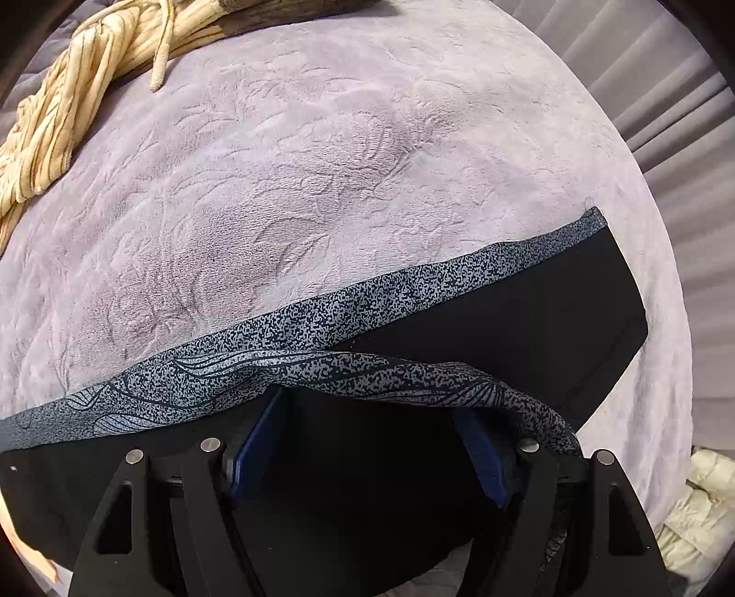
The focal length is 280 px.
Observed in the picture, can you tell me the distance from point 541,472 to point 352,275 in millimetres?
131

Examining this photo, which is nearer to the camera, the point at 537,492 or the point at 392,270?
the point at 537,492

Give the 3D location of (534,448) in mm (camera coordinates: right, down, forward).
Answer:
(51, 42, 69)

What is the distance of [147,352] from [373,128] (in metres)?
0.201

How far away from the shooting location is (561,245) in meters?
0.188

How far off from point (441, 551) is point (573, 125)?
0.422 m

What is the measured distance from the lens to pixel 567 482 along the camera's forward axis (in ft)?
0.184

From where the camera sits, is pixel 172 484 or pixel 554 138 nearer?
pixel 172 484

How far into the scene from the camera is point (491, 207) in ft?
0.583

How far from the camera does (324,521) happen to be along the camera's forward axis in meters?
0.114

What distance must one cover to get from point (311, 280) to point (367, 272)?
0.032 metres

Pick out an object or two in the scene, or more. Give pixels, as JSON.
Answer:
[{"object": "cream striped garment", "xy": [83, 83]}, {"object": "lilac plush blanket", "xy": [276, 161]}]

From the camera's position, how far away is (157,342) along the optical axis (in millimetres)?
138

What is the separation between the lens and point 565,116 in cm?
21.3

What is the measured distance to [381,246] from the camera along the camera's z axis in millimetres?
159

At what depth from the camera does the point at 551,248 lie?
185 millimetres

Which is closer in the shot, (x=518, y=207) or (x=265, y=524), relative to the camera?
(x=265, y=524)

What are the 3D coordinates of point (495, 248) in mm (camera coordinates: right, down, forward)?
(86, -43, 175)
